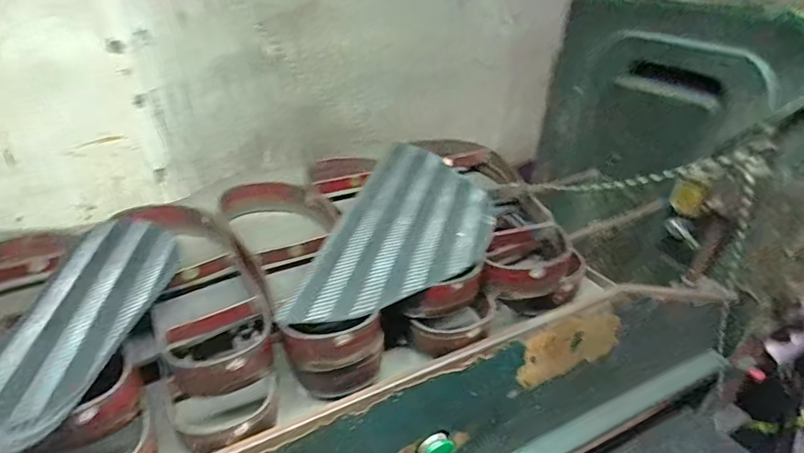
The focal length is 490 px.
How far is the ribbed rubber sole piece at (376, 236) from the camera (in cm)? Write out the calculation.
Edge pixels: (419, 146), (296, 324)
Physical size ≈ 23.2 cm
Apparent size = √((419 − 296)² + (324 − 146)²) = 216 px
Depth = focal length × physical size / apparent size = 490 × 23.2 / 216 = 52.6 cm
